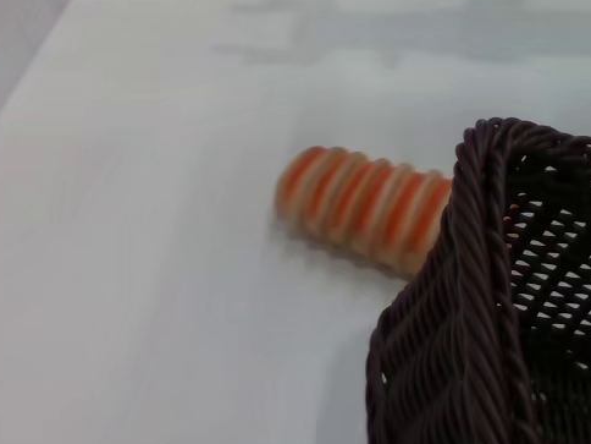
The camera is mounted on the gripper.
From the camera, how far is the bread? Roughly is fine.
45 cm.
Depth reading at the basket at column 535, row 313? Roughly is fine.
40 cm.
